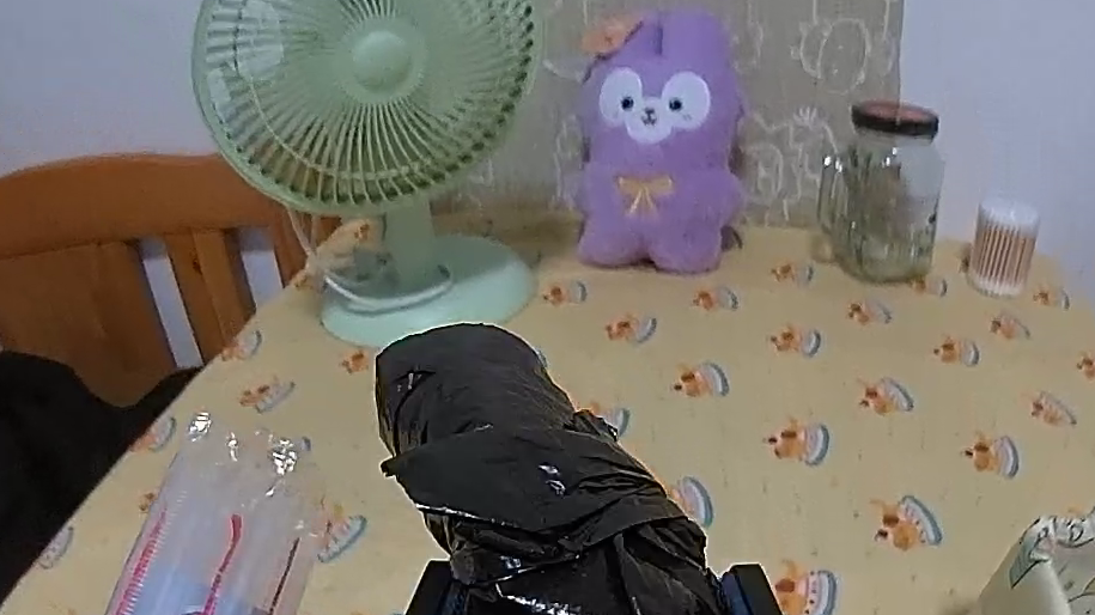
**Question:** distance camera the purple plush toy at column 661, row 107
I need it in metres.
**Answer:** 0.553 metres

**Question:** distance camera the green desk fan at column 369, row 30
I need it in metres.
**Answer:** 0.360 metres

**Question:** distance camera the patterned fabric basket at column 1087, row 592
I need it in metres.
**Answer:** 0.210 metres

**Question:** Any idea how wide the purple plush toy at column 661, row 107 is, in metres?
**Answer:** 0.118 metres

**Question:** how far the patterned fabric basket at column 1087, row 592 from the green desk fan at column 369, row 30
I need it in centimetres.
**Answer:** 42.9 centimetres

